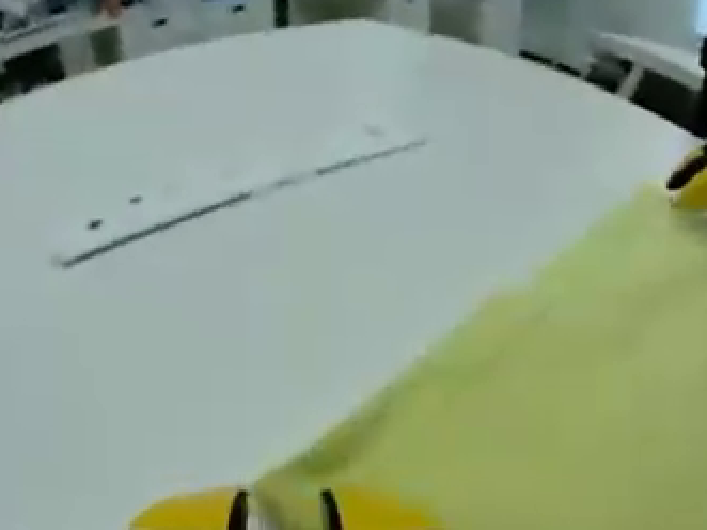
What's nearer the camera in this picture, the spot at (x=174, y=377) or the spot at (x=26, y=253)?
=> spot at (x=174, y=377)
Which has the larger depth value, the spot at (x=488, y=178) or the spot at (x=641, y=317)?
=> spot at (x=488, y=178)
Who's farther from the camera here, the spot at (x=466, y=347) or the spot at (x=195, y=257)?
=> spot at (x=195, y=257)
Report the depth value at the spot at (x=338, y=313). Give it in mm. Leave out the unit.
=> 203
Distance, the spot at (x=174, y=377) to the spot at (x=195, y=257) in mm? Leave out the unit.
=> 81
